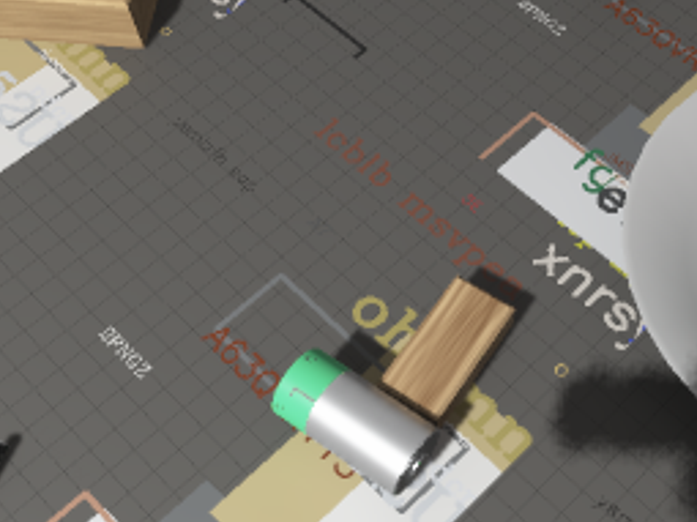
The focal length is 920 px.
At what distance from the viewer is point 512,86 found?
0.384 meters

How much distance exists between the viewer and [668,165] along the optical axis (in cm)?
33.7

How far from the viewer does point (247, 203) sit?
36.4cm

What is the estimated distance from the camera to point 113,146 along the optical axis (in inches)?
15.04

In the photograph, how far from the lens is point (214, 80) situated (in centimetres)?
39.6

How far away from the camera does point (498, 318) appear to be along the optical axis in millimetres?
313

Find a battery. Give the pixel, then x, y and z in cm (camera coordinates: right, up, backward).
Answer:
(356, 419), at (0.3, -5.0, -28.8)

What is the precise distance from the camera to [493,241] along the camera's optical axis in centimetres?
34.7
